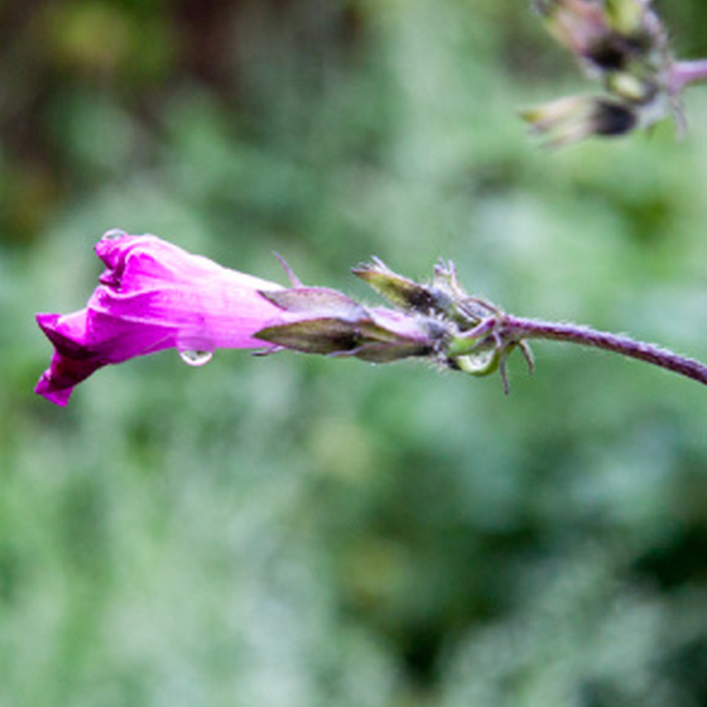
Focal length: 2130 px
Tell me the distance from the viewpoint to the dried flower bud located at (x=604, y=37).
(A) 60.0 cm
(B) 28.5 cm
(B) 28.5 cm

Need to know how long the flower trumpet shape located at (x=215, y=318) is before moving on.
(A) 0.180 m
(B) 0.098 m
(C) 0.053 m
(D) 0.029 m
(C) 0.053 m

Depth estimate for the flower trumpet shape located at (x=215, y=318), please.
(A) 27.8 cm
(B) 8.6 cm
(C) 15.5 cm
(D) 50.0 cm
(A) 27.8 cm

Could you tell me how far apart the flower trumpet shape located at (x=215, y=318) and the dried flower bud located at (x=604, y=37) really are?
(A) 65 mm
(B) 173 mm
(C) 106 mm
(A) 65 mm

